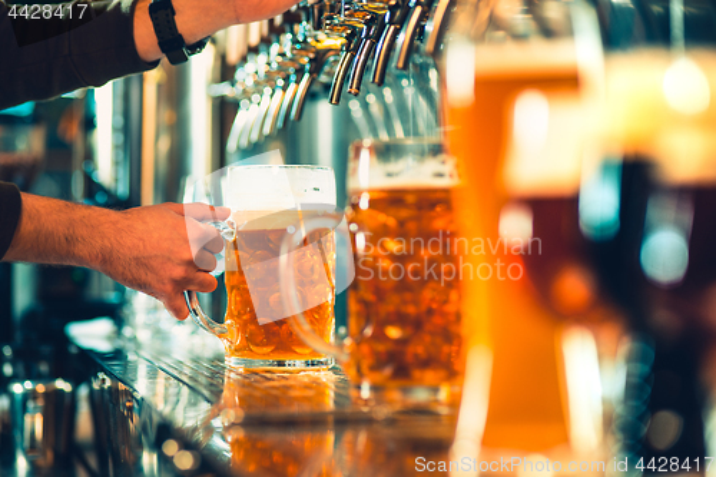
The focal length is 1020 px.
The beer foam head near x=279, y=186 vs the blurred beer glass near x=403, y=275: is the first one nearer the camera?
No
Is the distance from the camera to the tap nozzle near x=348, y=52 greater than the distance to the point at x=607, y=357?
Yes
the depth at the point at x=423, y=165? A rough figure will do.
Depth: 70cm.
What's the distance to the point at x=649, y=100 from the camera position? A rough figure will do.
61cm or so.
Compute the depth of the point at x=357, y=278 in camera coordinates. A rough figure will do.
Depth: 73cm.
Determine the distance from the blurred beer glass near x=403, y=275 to the tap nozzle near x=348, y=52. A rough figure will do.
I get 34cm.
